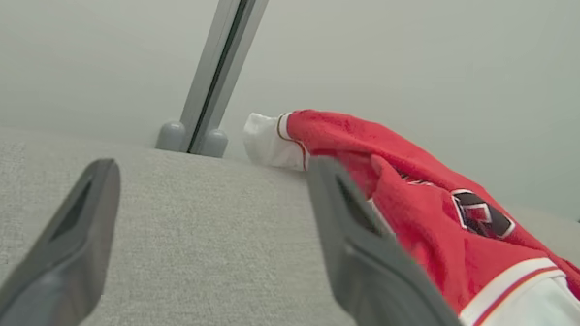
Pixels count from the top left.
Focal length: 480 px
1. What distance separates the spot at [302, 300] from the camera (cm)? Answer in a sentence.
The estimated depth of the spot at [302, 300] from the camera is 29.4 cm.
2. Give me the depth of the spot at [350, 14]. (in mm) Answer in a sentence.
The spot at [350, 14] has a depth from the camera of 727 mm.
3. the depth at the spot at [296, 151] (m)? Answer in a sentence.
The distance from the camera to the spot at [296, 151] is 0.475 m.
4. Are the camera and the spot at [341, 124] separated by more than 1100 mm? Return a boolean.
False
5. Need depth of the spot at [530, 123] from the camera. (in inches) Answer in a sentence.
The estimated depth of the spot at [530, 123] from the camera is 39.2 in.
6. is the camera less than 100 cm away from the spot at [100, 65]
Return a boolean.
True
